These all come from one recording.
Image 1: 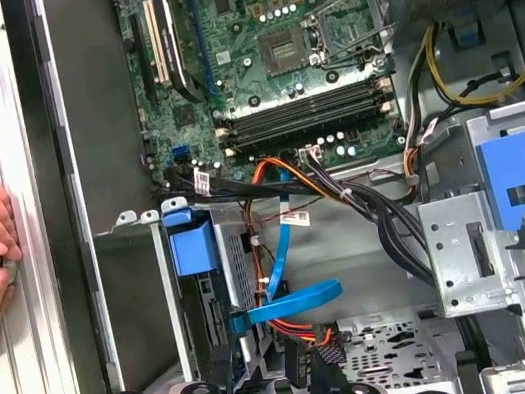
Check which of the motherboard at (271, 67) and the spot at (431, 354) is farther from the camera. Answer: the motherboard at (271, 67)
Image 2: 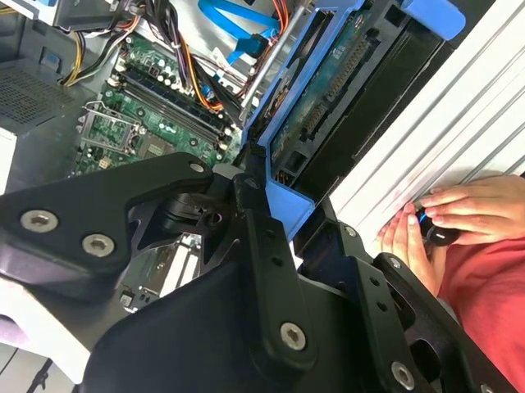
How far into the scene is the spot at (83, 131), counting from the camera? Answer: ~403 millimeters
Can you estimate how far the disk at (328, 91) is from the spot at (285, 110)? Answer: ~35 millimeters
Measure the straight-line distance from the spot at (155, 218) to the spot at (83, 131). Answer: ~367 millimeters
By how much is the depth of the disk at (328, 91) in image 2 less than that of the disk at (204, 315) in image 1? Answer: 125 millimeters
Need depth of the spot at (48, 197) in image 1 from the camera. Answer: ~244 millimeters
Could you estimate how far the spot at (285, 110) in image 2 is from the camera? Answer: ~151 millimeters
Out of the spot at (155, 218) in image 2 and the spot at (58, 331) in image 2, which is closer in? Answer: the spot at (58, 331) in image 2
